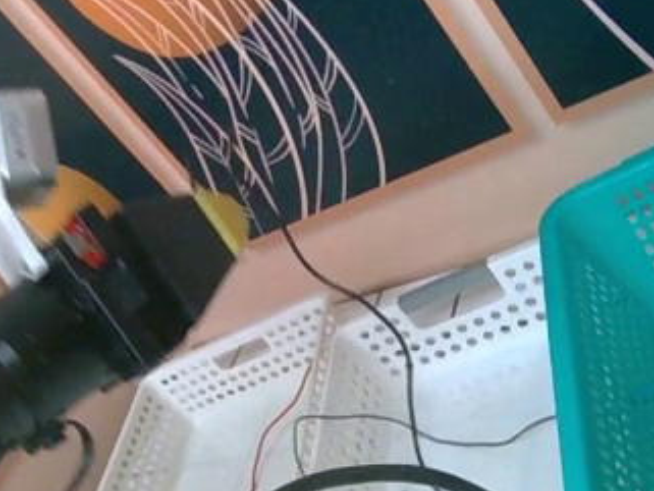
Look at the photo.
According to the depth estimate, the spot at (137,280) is 301 mm from the camera.
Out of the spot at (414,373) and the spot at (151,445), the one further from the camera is the spot at (151,445).
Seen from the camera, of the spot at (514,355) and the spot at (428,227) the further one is the spot at (428,227).
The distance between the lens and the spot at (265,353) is 807 mm.
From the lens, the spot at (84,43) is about 752 mm away.
